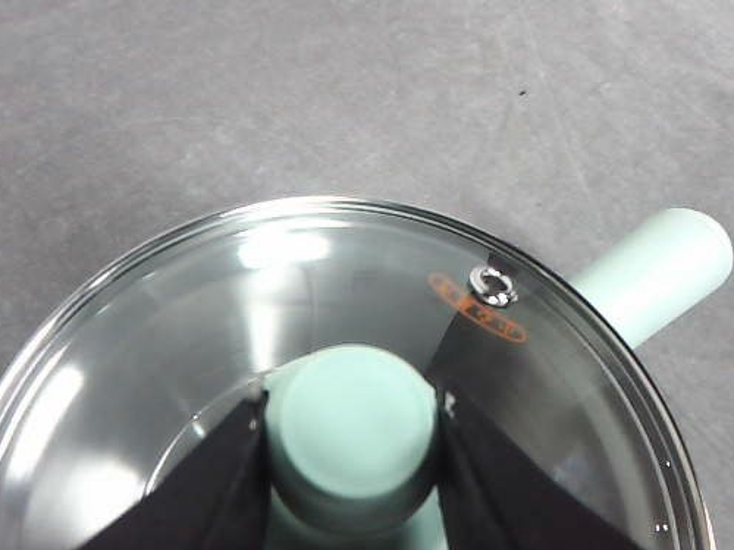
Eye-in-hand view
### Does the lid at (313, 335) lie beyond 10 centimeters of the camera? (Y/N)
Y

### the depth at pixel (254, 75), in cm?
41 centimeters

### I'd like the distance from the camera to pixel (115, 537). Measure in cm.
8 centimeters

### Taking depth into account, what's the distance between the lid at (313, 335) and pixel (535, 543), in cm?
11 centimeters

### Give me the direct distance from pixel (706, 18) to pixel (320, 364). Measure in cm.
50 centimeters

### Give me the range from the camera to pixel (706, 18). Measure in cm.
49 centimeters

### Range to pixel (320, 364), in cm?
11 centimeters

